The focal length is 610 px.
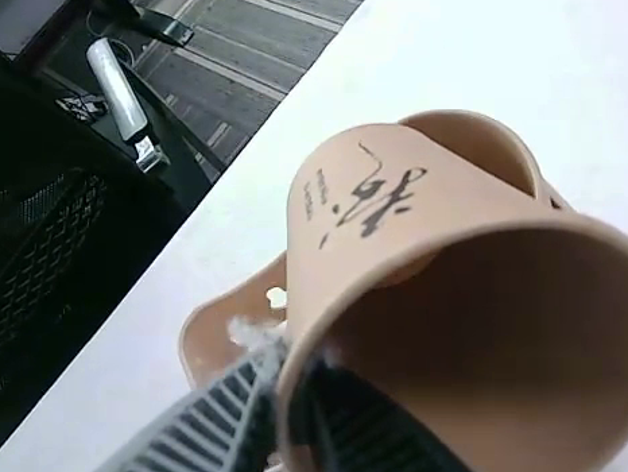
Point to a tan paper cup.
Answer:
[484,317]

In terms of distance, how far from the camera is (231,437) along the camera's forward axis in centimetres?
9.9

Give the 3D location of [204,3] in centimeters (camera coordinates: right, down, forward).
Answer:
(-29.5, -62.3, 165.3)

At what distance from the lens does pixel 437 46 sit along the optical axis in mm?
414

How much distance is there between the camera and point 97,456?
0.393 metres

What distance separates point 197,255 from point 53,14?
1.688 m

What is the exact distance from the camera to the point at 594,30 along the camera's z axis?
0.381 metres

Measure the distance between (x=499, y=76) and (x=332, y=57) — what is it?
11.9 centimetres

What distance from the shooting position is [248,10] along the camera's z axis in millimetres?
1589

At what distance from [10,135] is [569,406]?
1.701ft

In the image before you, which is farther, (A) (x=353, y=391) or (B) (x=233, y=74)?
(B) (x=233, y=74)

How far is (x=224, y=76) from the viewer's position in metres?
1.533

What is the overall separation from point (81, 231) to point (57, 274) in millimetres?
61

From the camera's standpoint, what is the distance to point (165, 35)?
5.007 feet

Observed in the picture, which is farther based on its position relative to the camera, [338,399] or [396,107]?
[396,107]

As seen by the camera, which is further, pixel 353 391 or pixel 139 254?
pixel 139 254

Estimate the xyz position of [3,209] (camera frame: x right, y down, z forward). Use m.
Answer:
(-0.313, -0.026, 0.618)

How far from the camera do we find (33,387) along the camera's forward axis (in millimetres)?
786
